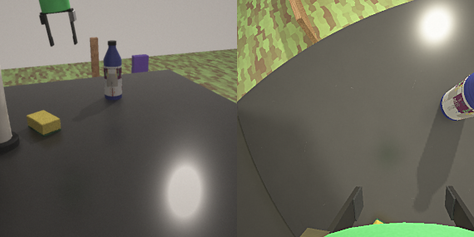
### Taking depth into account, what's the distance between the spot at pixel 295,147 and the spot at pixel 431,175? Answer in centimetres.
29.8 cm.

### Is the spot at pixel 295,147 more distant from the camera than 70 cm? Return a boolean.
False

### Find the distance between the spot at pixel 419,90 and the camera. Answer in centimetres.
35.2 cm.

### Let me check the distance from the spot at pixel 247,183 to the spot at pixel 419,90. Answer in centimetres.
45.9 cm.

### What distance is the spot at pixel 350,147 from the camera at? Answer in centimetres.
36.4 cm.

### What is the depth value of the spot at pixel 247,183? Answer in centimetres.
38.1 cm.

